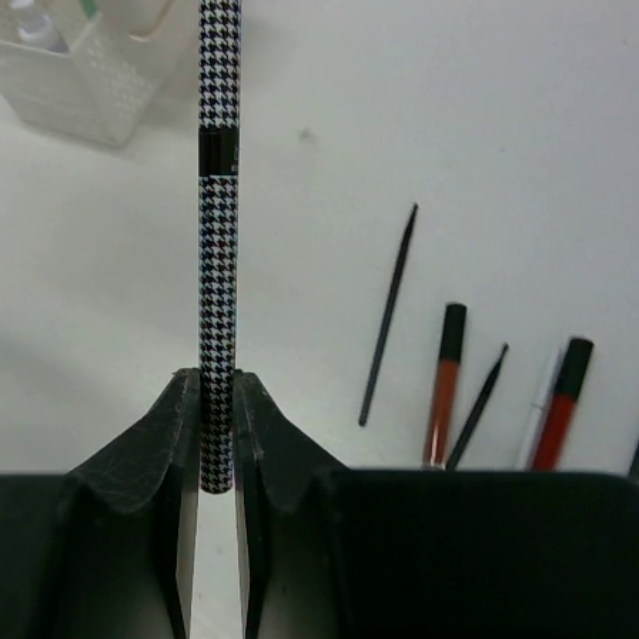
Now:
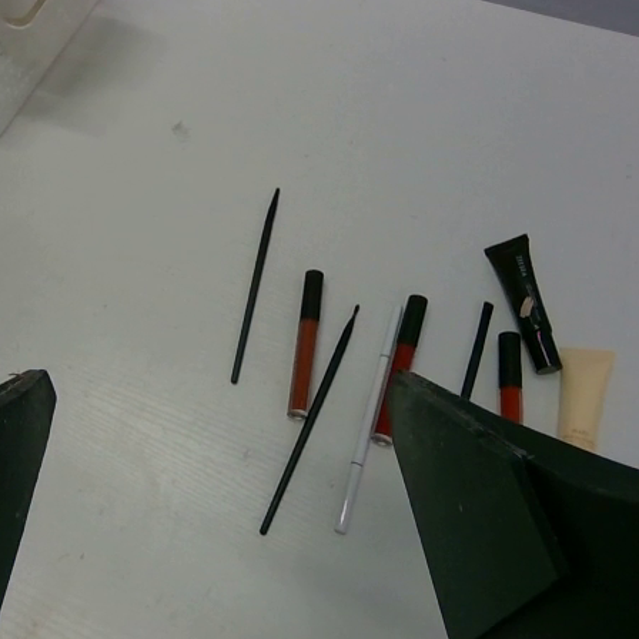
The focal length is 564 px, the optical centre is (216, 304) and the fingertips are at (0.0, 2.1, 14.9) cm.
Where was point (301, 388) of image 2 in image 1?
[438, 439]
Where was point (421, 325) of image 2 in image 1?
[584, 374]
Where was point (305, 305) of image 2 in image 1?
[445, 344]
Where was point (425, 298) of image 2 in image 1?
[591, 342]
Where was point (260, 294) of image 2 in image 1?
[393, 326]
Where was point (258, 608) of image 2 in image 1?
out of view
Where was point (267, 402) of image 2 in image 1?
[399, 449]
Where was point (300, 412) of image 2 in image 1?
[436, 466]
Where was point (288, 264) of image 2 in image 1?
[426, 293]
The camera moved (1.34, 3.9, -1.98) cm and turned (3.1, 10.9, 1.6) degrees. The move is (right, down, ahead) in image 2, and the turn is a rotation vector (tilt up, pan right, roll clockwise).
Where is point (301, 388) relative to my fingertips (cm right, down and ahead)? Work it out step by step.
Same point in image 1: (438, 439)
Lens distortion: small
Corrected for the turn = (438, 439) rotated by (-3.1, -10.9, -1.6) degrees = (327, 459)
Shift in y = 459 − 388 = 71 px
Pixels from centre = 459 − 304 = 155 px
Depth = (focal length × move down − pixels from centre × move ahead) / shift = (564 × 3.9 − 155 × (-1.98)) / 71 = (2199.6 − (-306.9)) / 71 = 2506.5 / 71 = 35.3 cm
Right of the camera = (x − centre x) × depth / focal length = (301 − 216) × 35.3 / 564 = 5.3 cm
Down from the camera = (y − centre y) × depth / focal length = (388 − 304) × 35.3 / 564 = 5.3 cm
From the fingertips = (right, down, depth) − fingertips = (5.3, 5.3, 35.3) − (0.0, 2.1, 14.9) = (5.3, 3.2, 20.4) cm
Is that point where the fingertips would close? no
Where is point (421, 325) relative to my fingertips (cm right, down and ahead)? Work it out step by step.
Same point in image 1: (584, 374)
Lens distortion: small
Corrected for the turn = (584, 374) rotated by (-3.1, -10.9, -1.6) degrees = (450, 389)
Shift in y = 389 − 325 = 64 px
Pixels from centre = 389 − 304 = 85 px
Depth = (focal length × move down − pixels from centre × move ahead) / shift = (564 × 3.9 − 85 × (-1.98)) / 64 = (2199.6 − (-168.3)) / 64 = 2367.9 / 64 = 37.0 cm
Right of the camera = (x − centre x) × depth / focal length = (421 − 216) × 37.0 / 564 = 13.4 cm
Down from the camera = (y − centre y) × depth / focal length = (325 − 304) × 37.0 / 564 = 1.4 cm
From the fingertips = (right, down, depth) − fingertips = (13.4, 1.4, 37.0) − (0.0, 2.1, 14.9) = (13.4, -0.7, 22.1) cm
Is that point where the fingertips would close? no
